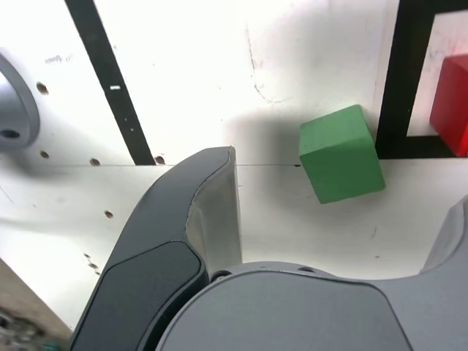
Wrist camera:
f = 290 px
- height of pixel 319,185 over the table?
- 0.041m
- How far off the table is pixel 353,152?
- 0.041m
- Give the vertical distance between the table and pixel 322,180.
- 0.041m
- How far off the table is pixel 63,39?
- 0.000m
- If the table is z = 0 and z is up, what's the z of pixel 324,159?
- 0.041m
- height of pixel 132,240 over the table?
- 0.137m
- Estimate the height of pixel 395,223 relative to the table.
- 0.000m
